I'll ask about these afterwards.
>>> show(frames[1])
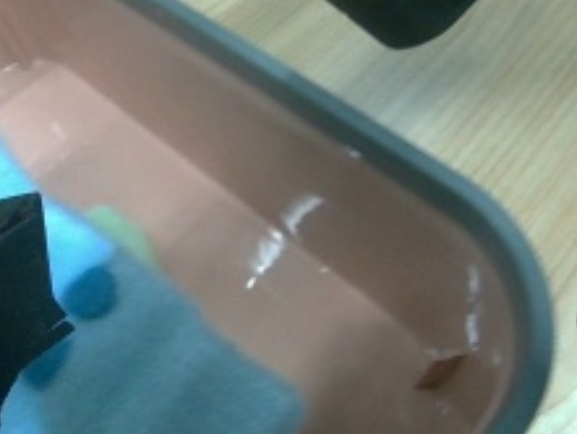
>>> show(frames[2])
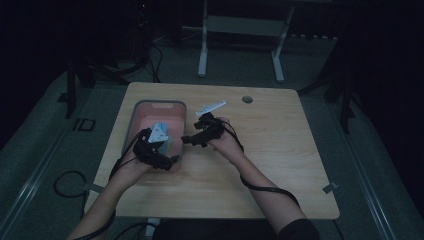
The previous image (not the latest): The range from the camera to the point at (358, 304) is 20.3 centimetres.
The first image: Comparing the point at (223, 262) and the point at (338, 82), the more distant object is the point at (338, 82).
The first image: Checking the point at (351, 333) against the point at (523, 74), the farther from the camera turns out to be the point at (523, 74).
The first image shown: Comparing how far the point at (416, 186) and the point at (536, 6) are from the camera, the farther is the point at (536, 6).
